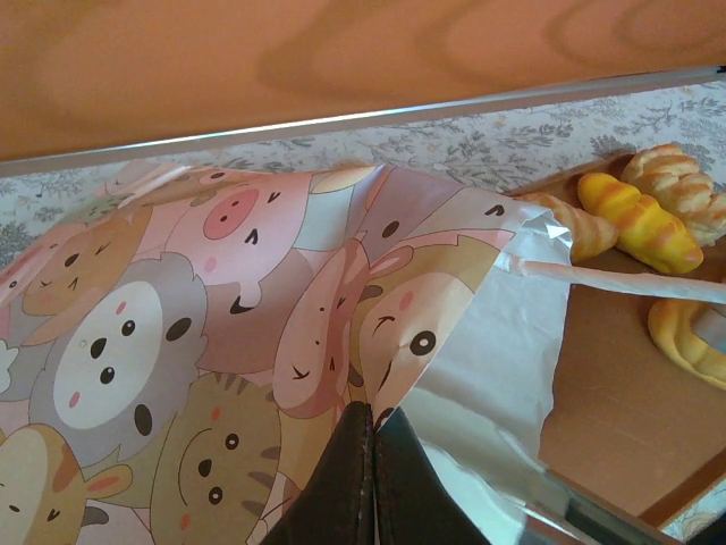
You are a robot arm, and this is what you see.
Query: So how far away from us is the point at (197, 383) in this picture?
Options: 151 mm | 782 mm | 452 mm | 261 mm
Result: 151 mm
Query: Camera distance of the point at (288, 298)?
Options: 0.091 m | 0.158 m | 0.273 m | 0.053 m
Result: 0.158 m
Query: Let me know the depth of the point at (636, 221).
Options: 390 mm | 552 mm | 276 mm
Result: 390 mm
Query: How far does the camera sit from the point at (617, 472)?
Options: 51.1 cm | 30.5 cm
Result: 30.5 cm
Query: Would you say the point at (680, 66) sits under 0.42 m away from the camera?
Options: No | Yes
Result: No
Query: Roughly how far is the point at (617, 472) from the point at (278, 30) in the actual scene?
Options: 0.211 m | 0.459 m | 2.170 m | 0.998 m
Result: 0.459 m
